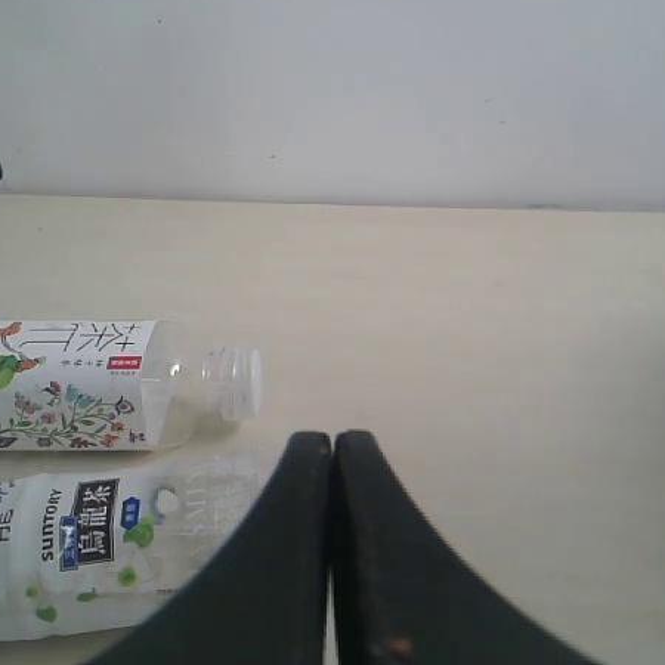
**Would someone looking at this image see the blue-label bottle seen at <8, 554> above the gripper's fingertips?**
no

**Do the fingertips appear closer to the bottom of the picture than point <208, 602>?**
no

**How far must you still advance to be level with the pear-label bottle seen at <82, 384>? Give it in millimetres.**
229

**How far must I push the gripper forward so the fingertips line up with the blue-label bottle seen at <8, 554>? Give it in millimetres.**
122

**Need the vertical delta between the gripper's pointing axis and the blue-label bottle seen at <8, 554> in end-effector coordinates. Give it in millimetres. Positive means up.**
-120

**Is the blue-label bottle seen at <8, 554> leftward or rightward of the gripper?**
left

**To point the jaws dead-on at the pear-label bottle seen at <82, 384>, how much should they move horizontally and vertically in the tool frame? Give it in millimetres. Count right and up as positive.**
-122, -107

